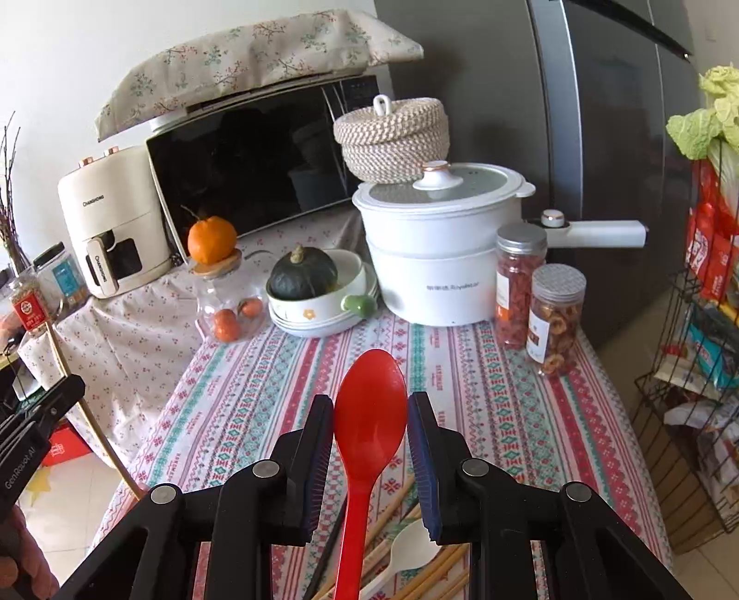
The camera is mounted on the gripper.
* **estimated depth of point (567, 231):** 42 centimeters.
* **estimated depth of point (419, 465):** 9 centimeters.
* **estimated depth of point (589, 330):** 66 centimeters.
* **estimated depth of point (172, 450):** 36 centimeters.
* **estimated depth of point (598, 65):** 37 centimeters.
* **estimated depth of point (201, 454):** 35 centimeters.
